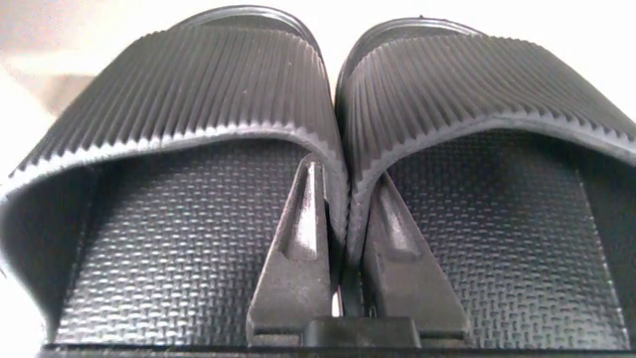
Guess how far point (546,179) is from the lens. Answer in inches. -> Roughly 6.9 in
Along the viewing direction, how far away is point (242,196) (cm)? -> Roughly 15.6 cm
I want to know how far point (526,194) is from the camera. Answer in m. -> Roughly 0.174 m
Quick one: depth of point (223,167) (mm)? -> Roughly 161 mm
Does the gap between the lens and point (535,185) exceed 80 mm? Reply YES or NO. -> YES
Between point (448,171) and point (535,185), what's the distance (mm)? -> Roughly 48 mm
